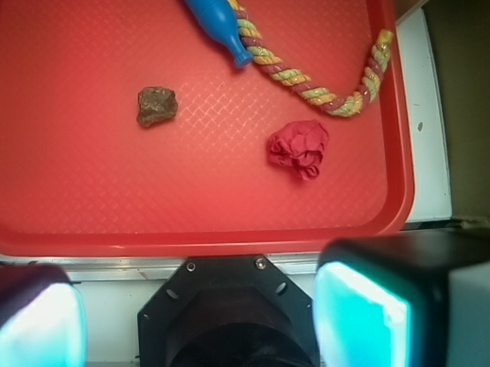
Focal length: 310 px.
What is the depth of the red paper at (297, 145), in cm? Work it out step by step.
Actual size ≈ 4.7 cm
Edge pixels: (269, 138), (323, 153)
Size in the image = √((323 − 269)² + (153 − 138)²) = 56 px
Depth = focal length × actual size / size in the image = 310 × 4.7 / 56 = 26.0 cm
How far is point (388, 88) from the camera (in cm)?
28.9
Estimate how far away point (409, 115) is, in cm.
30.4
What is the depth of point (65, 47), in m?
0.295
